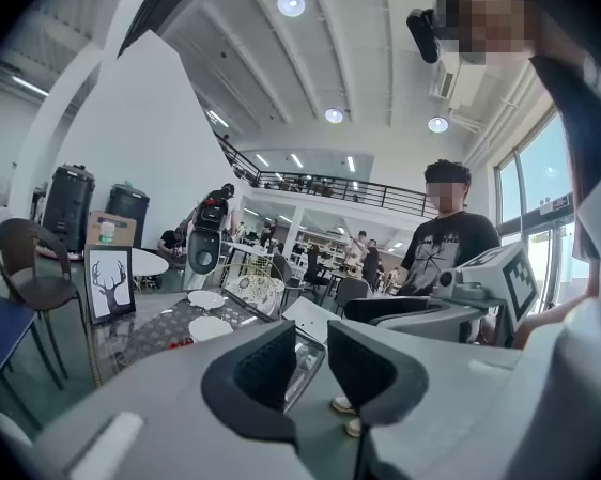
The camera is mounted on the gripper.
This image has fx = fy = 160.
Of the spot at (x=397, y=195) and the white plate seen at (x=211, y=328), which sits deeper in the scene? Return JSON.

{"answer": "spot at (x=397, y=195)"}

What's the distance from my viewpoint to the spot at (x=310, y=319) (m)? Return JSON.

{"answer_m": 1.99}

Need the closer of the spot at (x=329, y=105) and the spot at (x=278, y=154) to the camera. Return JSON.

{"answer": "spot at (x=329, y=105)"}

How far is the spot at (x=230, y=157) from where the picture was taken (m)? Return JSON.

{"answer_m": 4.99}

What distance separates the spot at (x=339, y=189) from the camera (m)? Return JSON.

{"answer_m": 5.02}

